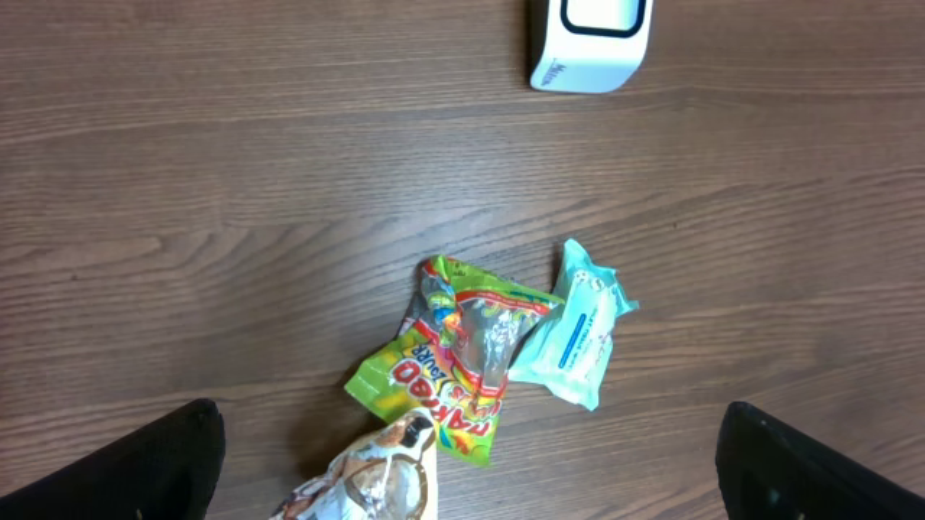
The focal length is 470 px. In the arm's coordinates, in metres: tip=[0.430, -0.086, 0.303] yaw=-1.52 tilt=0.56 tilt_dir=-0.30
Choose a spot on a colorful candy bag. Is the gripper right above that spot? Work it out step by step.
Colorful candy bag: pixel (438, 369)
Spot straight below the gripper: (386, 323)
Error right in the picture: about 0.039 m
Error up in the picture: about -0.033 m
Picture right, in the arm's axes = (cos(yaw), sin(yaw)) = (cos(-1.52), sin(-1.52)) = (0.051, -0.999)
Picture up, in the arm's axes = (-sin(yaw), cos(yaw)) = (0.999, 0.051)
Move = error right * picture right + error up * picture up = 0.039 * (0.051, -0.999) + (-0.033) * (0.999, 0.051) = (-0.031, -0.041) m
New position = tip + move = (0.430, -0.086) + (-0.031, -0.041) = (0.399, -0.127) m
Length of the move = sqrt((-0.031)^2 + (-0.041)^2) = 0.051 m
Lined up (within 0.02 m)? 0.051 >= 0.02, so no
